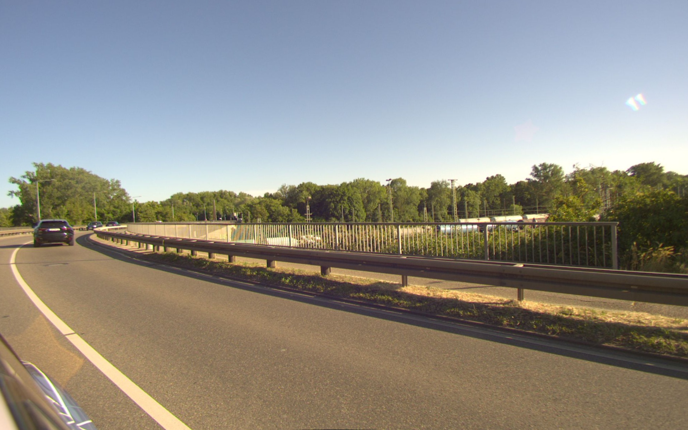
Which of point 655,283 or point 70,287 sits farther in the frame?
point 70,287

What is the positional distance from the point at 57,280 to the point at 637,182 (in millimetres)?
13884

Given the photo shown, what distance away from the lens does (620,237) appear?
24.5ft

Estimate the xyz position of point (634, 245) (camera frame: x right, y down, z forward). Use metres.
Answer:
(5.78, 0.60, 6.98)

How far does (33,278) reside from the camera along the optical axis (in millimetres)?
9484

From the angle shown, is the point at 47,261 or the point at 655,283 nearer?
the point at 655,283

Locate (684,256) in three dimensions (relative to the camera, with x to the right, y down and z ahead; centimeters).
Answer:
(627, 74, 649)

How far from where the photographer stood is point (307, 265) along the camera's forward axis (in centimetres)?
955

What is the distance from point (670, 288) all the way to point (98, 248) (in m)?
22.2

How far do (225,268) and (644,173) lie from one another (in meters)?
10.1

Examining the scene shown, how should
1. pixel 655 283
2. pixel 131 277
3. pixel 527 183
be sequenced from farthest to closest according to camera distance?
pixel 527 183
pixel 131 277
pixel 655 283

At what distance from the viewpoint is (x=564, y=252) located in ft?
25.1

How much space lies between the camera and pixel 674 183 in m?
7.15

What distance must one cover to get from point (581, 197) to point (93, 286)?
14135mm

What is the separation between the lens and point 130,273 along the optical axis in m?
10.0

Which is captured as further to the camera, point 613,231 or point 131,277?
point 131,277

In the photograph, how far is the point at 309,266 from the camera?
943 cm

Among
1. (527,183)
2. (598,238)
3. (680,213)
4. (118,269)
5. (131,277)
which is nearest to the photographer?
(680,213)

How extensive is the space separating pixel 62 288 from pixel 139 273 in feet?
7.22

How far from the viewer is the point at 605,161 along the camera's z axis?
1151 centimetres

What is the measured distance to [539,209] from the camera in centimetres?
1199

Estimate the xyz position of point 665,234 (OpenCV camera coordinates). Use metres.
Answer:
(6.28, 0.39, 6.87)

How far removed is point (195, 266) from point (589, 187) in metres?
12.9
